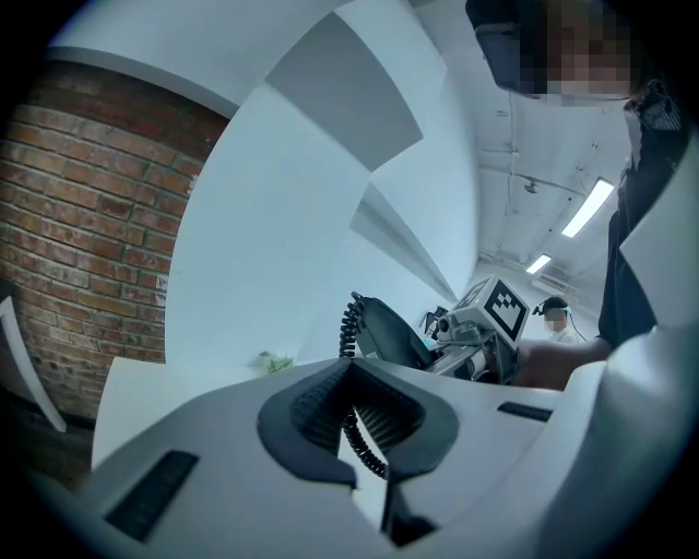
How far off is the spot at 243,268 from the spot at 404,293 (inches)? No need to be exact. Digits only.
44
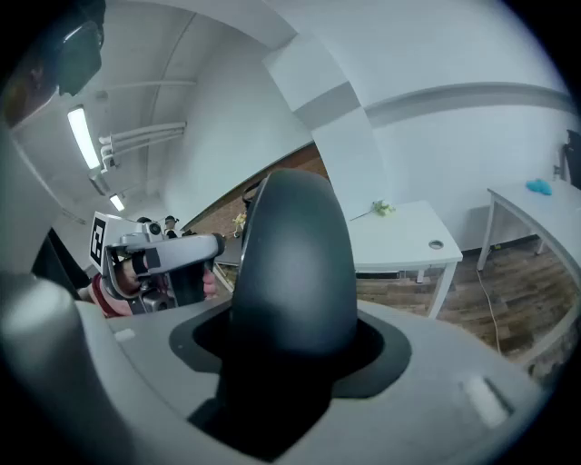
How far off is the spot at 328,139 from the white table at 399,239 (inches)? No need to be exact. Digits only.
30
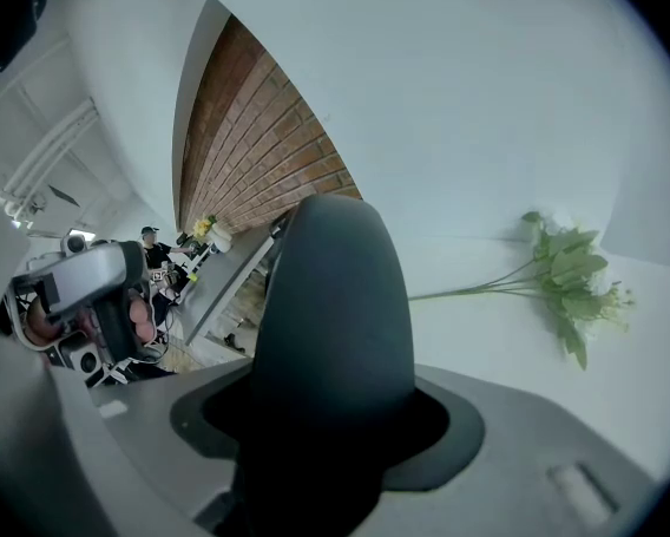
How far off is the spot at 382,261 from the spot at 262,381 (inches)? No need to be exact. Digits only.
3
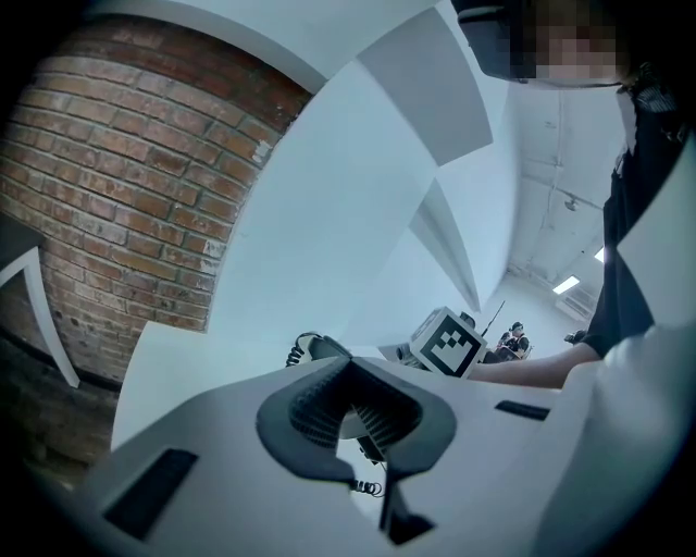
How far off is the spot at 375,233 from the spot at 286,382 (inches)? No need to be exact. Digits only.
17
